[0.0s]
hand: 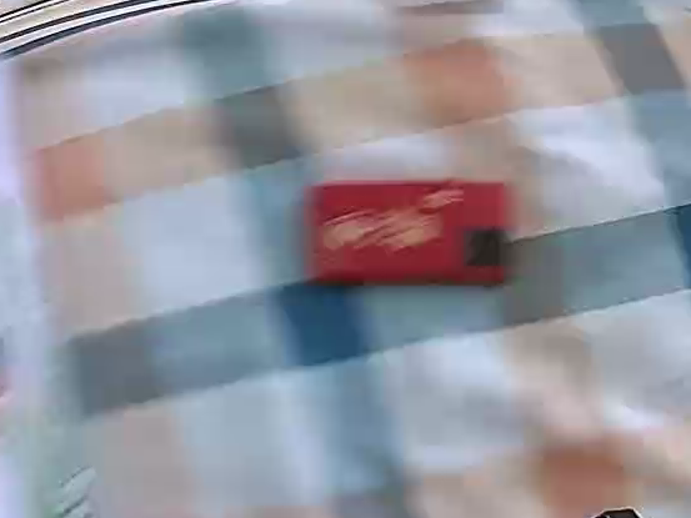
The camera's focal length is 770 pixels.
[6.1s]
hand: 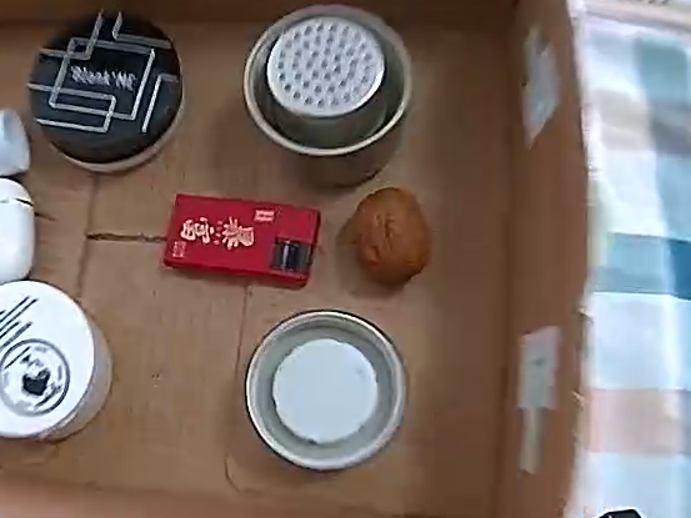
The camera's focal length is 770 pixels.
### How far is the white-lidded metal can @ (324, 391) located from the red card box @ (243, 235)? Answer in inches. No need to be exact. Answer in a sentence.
It comes to 3 inches.

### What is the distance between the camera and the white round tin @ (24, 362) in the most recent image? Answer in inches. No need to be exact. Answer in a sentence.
Its depth is about 12 inches.

